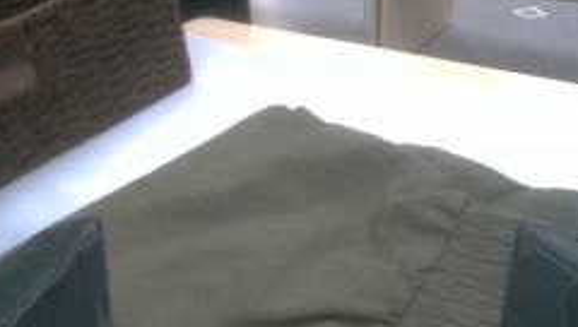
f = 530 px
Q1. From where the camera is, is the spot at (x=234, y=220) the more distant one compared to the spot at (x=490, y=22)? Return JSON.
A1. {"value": false}

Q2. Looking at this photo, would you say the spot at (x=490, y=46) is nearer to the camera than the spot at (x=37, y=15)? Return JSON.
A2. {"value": false}

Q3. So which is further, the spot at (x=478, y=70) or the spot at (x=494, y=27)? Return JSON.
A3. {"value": "spot at (x=494, y=27)"}

